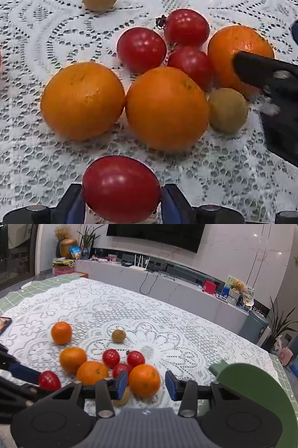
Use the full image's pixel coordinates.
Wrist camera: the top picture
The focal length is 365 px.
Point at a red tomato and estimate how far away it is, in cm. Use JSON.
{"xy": [122, 190], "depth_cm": 14.0}
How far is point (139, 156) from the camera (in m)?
0.21
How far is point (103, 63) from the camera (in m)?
0.25
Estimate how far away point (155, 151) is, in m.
0.21
